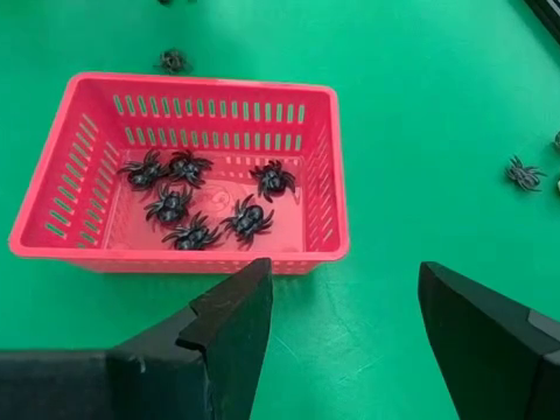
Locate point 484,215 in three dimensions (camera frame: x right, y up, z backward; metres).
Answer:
(0.149, -0.004, -0.263)

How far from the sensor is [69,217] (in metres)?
0.212

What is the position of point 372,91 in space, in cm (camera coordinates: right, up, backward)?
(8.0, 10.2, -32.0)

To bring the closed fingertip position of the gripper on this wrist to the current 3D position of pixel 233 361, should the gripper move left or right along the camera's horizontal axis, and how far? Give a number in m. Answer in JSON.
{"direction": "left", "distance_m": 0.029}

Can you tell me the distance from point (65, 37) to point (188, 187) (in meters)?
0.189

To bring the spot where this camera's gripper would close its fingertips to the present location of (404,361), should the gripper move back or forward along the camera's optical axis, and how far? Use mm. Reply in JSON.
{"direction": "forward", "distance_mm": 104}

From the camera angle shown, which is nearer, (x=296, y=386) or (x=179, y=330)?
(x=179, y=330)

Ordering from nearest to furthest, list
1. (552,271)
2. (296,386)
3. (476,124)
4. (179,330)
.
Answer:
(179,330), (296,386), (552,271), (476,124)

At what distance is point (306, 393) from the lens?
0.202 meters

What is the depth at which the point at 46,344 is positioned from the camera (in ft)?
0.693

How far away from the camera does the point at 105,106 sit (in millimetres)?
240

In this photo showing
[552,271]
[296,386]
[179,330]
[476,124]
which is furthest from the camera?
[476,124]

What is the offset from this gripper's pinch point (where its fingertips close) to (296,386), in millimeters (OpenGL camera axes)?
(-11, -77, -96)

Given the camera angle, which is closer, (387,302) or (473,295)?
(473,295)

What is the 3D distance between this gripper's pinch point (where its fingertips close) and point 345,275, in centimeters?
13.3

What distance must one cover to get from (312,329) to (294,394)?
0.118 ft

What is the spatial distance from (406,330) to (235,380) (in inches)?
6.85

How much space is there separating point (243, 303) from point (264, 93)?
180mm

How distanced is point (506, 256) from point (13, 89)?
37.9 centimetres

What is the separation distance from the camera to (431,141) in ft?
0.968

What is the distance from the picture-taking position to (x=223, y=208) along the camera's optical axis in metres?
0.252

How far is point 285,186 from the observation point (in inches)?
10.23

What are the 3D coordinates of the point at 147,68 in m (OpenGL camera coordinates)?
(-0.107, 0.115, -0.316)

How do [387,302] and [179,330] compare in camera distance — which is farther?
[387,302]

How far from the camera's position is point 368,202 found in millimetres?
264

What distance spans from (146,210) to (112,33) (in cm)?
18.4

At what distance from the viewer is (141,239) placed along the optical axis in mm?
240
